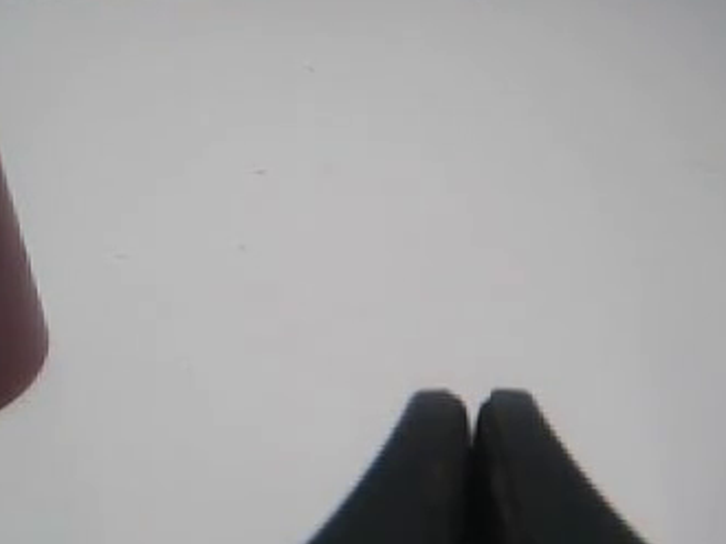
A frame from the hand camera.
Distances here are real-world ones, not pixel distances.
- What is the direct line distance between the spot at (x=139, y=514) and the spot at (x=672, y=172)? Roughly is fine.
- 29 centimeters
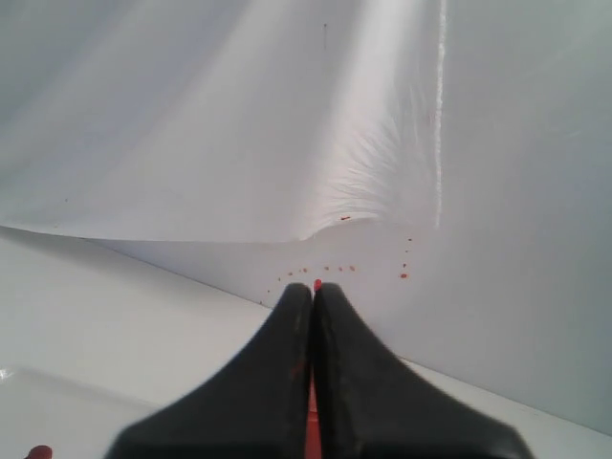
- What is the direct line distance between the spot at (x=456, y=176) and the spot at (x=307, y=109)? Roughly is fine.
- 23 centimeters
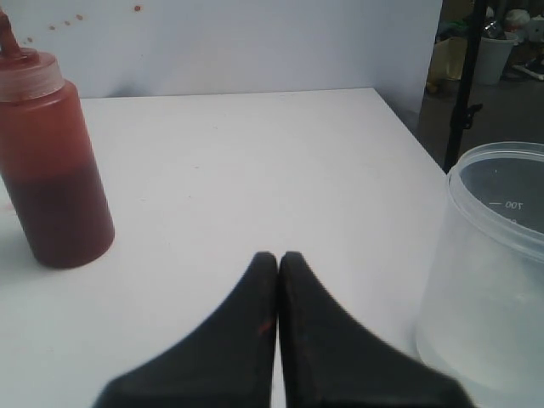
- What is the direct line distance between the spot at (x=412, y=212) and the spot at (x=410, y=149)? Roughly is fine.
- 14 centimeters
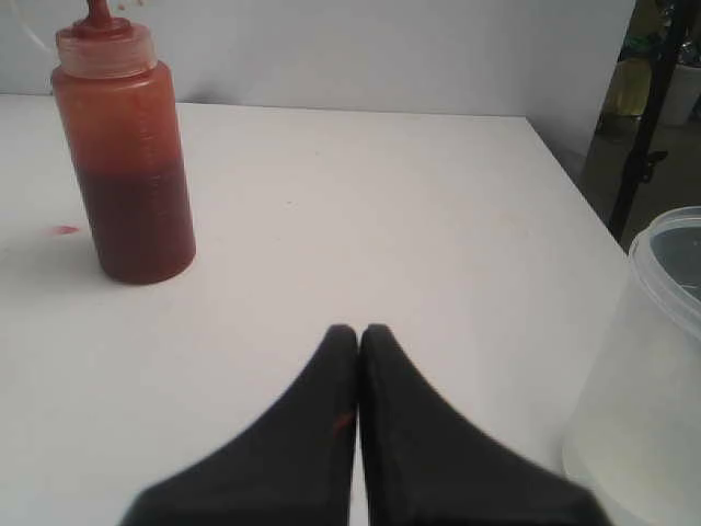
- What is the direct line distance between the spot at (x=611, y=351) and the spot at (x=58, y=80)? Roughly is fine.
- 34 centimeters
